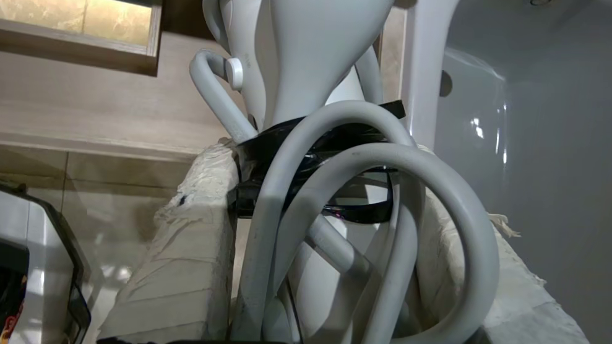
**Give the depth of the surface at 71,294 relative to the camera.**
The surface at 71,294 has a depth from the camera of 835 mm.

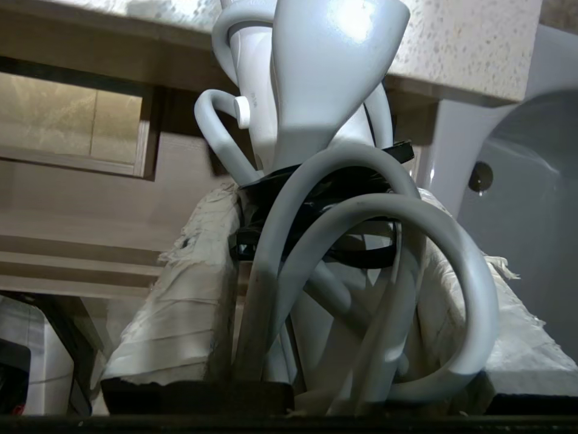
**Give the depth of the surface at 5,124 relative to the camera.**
The surface at 5,124 has a depth from the camera of 744 mm.

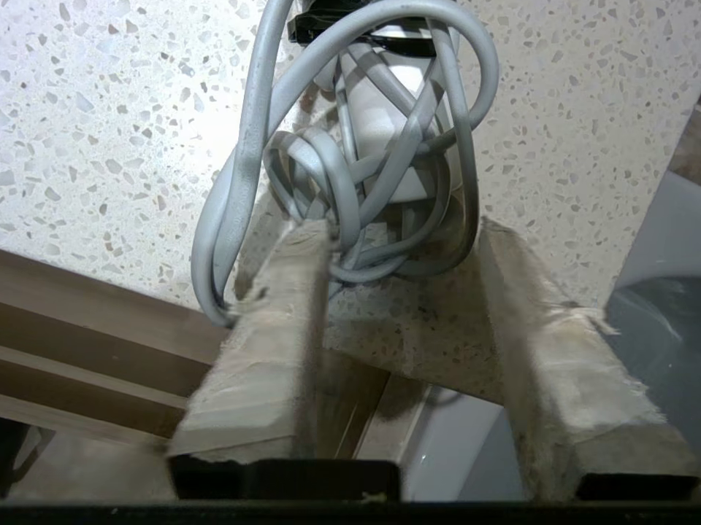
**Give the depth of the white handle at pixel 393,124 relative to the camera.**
The white handle at pixel 393,124 has a depth from the camera of 137 mm.

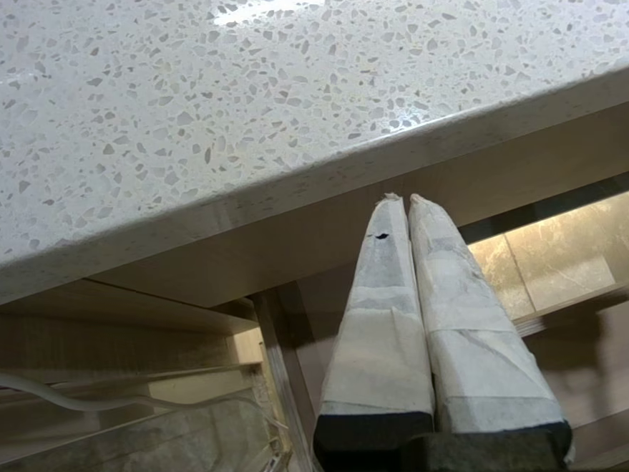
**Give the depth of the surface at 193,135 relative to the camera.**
The surface at 193,135 has a depth from the camera of 174 mm.

